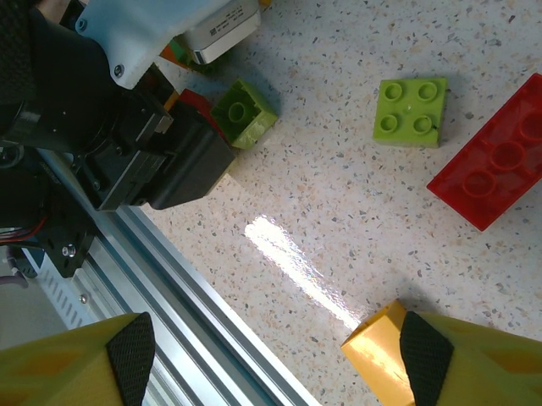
camera depth of the orange brick at pixel column 373, row 347: 6.4 inches.
the spot at column 252, row 24 distance to camera: 6.9 inches.
the spot at column 280, row 128 depth estimate: 8.8 inches.
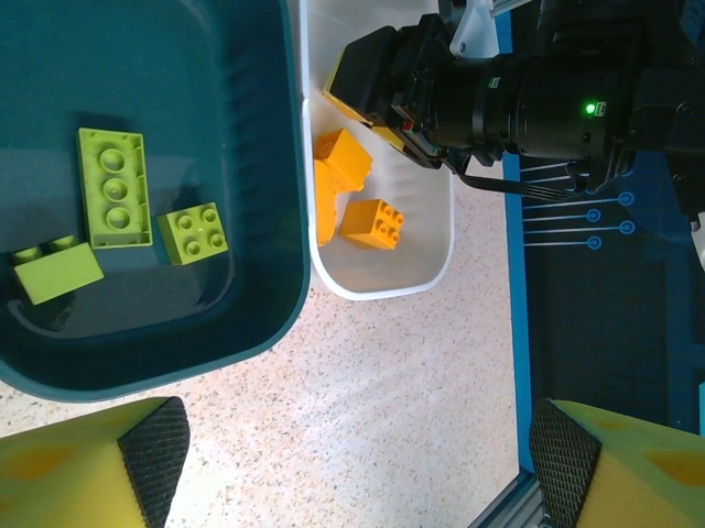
camera depth of the spot at column 592, row 354: 23.3 inches.
the spot at column 461, row 153 distance to camera: 11.9 inches.
the white tray at pixel column 380, row 288 depth estimate: 12.7 inches.
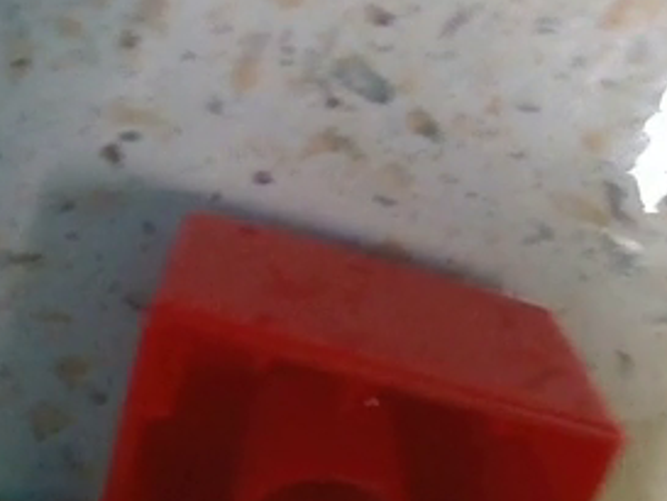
camera depth of the red lego at pixel column 335, row 431: 2.5 inches.
the spot at column 441, row 201 distance to camera: 3.2 inches.
the spot at column 243, row 25 depth estimate: 3.0 inches.
